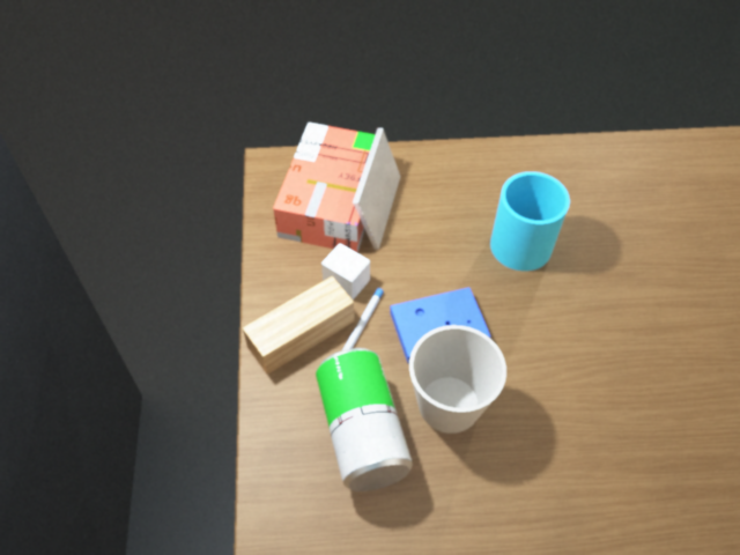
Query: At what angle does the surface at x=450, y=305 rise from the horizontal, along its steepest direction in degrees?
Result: 0
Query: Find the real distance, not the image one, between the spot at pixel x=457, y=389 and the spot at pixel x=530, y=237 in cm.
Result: 18
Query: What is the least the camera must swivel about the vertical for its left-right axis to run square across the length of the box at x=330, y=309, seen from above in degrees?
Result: 53
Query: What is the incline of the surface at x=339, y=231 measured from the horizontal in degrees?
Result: 90
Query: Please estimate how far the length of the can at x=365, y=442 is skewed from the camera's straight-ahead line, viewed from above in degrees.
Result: 16
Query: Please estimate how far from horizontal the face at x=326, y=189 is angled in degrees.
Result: 0
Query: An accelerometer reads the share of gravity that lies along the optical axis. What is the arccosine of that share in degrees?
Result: 34
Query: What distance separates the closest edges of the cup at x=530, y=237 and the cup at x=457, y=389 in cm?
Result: 14
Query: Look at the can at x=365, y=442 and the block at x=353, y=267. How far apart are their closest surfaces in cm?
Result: 9
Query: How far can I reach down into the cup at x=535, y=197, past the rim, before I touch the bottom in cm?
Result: 8
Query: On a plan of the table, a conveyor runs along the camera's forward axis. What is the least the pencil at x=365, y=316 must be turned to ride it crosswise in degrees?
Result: 64
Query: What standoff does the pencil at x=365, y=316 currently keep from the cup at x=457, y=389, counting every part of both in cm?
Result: 8
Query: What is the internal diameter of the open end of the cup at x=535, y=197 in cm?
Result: 7
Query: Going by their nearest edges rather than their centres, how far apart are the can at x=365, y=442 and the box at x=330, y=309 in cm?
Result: 4
